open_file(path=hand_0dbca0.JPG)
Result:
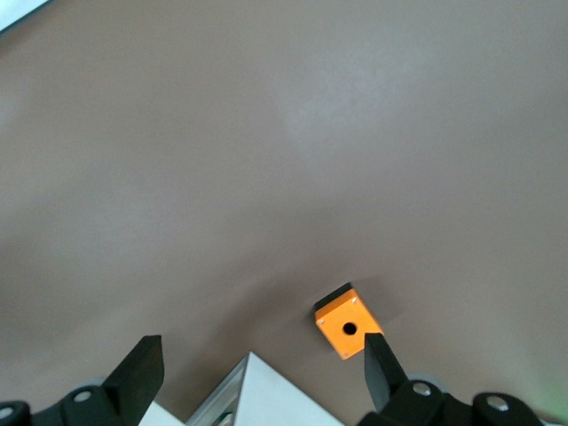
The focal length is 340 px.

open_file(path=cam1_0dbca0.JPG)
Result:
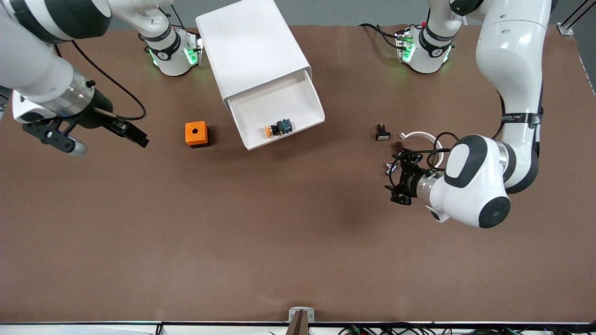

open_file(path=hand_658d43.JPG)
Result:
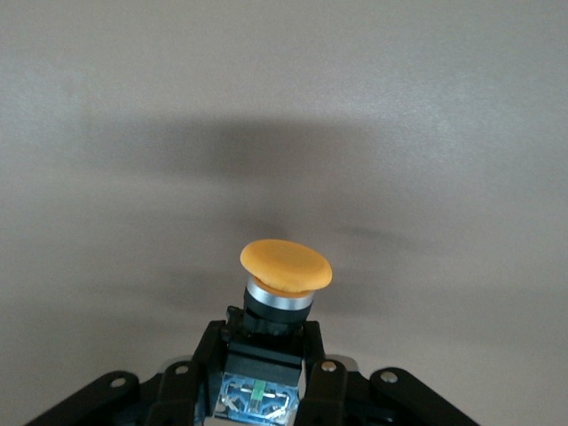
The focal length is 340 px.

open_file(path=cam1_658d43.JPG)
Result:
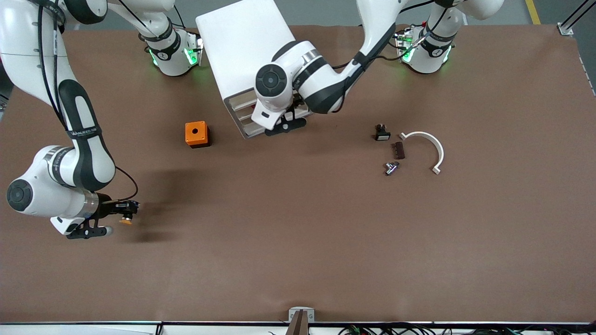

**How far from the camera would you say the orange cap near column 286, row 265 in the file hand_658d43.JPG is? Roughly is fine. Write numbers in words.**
Fourteen centimetres

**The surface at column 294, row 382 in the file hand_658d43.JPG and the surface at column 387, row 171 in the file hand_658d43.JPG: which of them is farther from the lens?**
The surface at column 387, row 171 in the file hand_658d43.JPG

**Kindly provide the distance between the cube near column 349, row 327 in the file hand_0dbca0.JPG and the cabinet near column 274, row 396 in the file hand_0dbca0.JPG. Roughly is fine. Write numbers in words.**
Sixteen centimetres

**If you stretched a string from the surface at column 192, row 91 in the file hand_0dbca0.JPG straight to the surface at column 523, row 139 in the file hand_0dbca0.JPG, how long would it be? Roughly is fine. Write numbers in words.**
Fifty-one centimetres

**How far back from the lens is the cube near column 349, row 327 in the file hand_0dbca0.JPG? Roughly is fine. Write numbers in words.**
Fifty-two centimetres

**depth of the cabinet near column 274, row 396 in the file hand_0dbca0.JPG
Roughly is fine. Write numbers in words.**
Fifty-three centimetres

